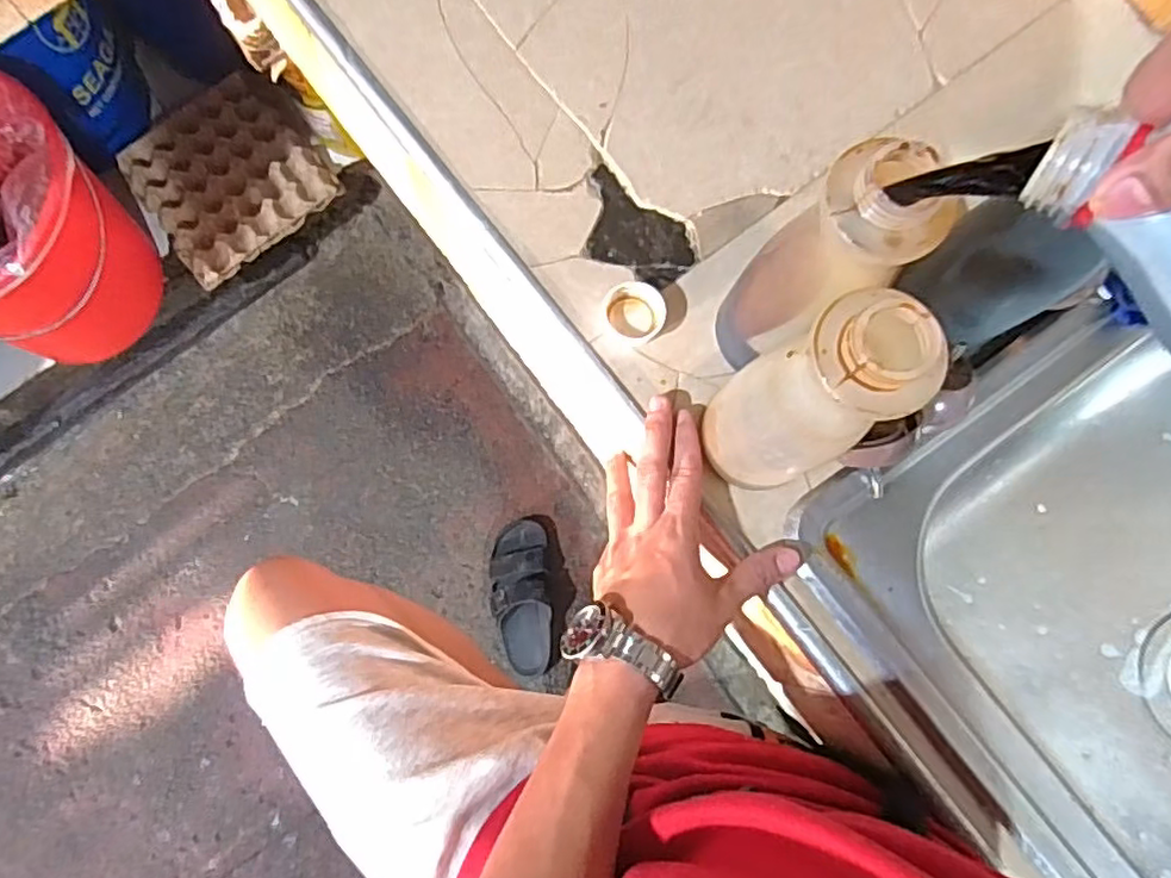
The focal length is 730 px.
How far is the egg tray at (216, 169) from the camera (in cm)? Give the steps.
Edges: (155, 227), (306, 121)
Physical size ≈ 32.1 cm
Size in pixels = √((306 - 155)² + (227 - 121)²) = 184 px
Distance from the camera = focal length · physical size / size in pixels = 730 · 32.1 / 184 = 127.4 cm
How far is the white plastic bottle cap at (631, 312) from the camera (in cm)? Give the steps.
Edges: (603, 310), (668, 310)
Physical size ≈ 4.3 cm
Size in pixels = 668 - 603 = 65 px
Distance from the camera = focal length · physical size / size in pixels = 730 · 4.3 / 65 = 48.3 cm
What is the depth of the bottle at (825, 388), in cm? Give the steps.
Edges: (709, 463), (937, 320)
Physical size ≈ 14.3 cm
Size in pixels = √((937 - 709)² + (463 - 320)²) = 269 px
Distance from the camera = focal length · physical size / size in pixels = 730 · 14.3 / 269 = 38.8 cm
